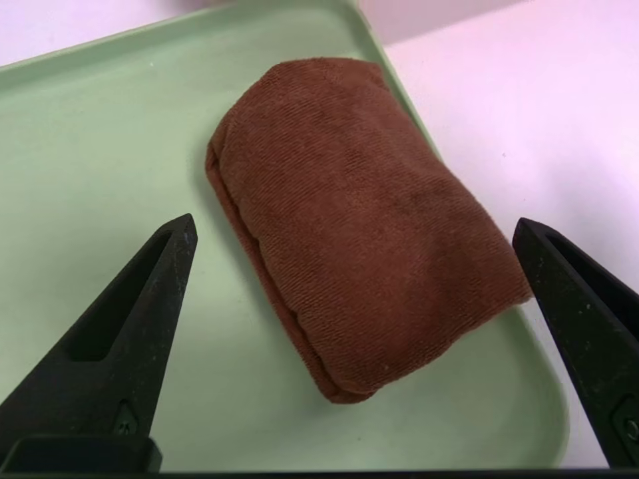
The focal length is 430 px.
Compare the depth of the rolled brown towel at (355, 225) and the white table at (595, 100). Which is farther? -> The white table.
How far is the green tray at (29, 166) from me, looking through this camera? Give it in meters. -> Approx. 0.207 m.
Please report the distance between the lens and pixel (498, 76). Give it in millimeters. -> Approx. 241 mm.
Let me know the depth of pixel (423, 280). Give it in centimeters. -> Approx. 13.8 cm.
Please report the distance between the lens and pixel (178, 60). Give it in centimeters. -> Approx. 22.8 cm.
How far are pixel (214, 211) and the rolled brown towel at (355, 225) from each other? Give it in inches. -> Approx. 3.5 in.
